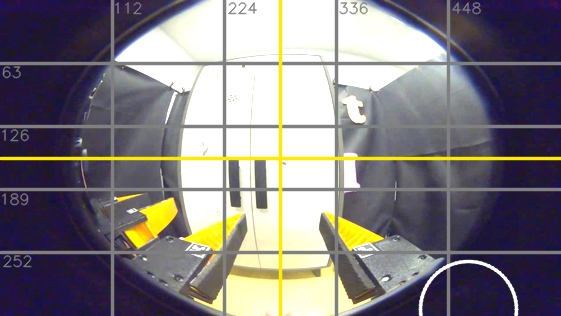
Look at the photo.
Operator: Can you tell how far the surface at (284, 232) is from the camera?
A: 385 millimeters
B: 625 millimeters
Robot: A
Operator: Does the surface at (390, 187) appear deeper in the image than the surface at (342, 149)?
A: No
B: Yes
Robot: B
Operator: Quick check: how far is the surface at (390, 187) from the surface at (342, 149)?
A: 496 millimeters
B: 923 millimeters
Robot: B
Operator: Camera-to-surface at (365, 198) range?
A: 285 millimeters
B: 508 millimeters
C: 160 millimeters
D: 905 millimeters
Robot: D
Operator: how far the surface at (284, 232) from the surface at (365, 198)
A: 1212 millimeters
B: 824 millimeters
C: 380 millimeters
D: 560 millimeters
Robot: B
